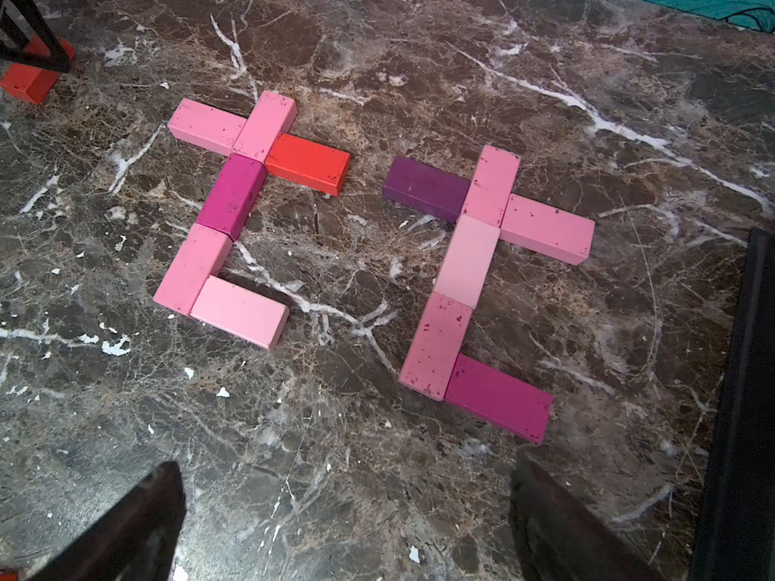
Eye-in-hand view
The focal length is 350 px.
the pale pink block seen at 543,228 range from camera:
9.8 in
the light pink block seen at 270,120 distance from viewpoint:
11.2 in
